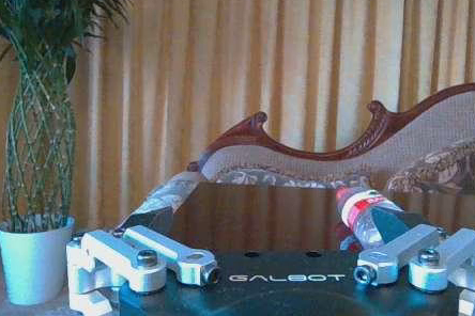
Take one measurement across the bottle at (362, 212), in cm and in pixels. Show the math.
True size ≈ 6.7 cm
Edges: (351, 229), (377, 192)
Size in pixels = √((377 - 351)² + (229 - 192)²) = 45 px
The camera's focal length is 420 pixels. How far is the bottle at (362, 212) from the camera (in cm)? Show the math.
Depth = focal length · true size / size in pixels = 420 · 6.7 / 45 = 62.5 cm
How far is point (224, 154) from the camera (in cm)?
201.2
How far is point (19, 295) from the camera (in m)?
1.895
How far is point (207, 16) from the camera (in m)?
2.563
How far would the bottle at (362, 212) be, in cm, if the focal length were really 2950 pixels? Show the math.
Depth = focal length · true size / size in pixels = 2950 · 6.7 / 45 = 439.2 cm
